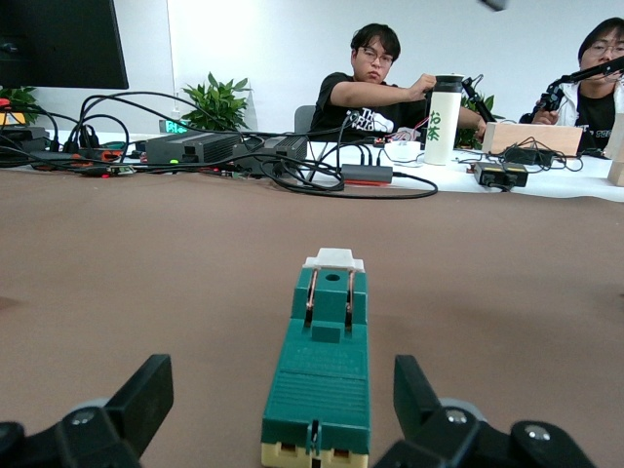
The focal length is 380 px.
Prompt: Can you tell how far the point at (582, 243) is from the camera?
a: 24.6 centimetres
b: 43.4 centimetres
c: 7.9 centimetres
d: 13.9 centimetres
Response: b

Prompt: what is distance of the load switch at (321, 375) to the camera
a: 7.9 centimetres
b: 17.0 centimetres
Response: b

Prompt: how far is it the point at (466, 161) to the point at (51, 166)
a: 96.1 centimetres
b: 161.4 centimetres
Response: a

Prompt: Who's farther from the camera here, the point at (51, 166) or the point at (202, 330)?
a: the point at (51, 166)
b: the point at (202, 330)
Response: a

Prompt: Which of the two, the point at (503, 396) or the point at (466, 161), is further from the camera?
a: the point at (466, 161)
b: the point at (503, 396)
Response: a

Prompt: What's the camera depth reading for the point at (265, 367)?
a: 22.1 centimetres
b: 34.1 centimetres
Response: a

